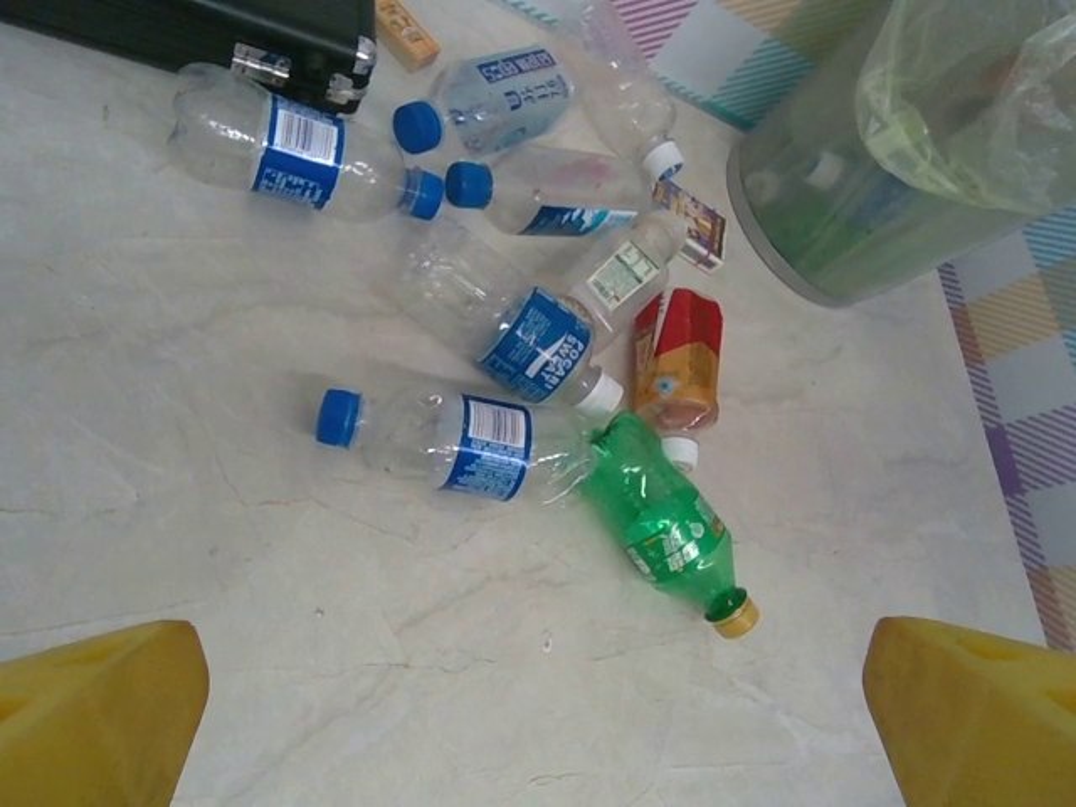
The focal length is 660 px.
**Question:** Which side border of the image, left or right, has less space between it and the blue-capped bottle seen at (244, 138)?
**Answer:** left

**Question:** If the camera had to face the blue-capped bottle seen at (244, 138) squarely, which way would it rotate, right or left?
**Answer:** left

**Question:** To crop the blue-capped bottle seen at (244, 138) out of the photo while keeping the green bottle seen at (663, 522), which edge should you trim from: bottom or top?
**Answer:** top

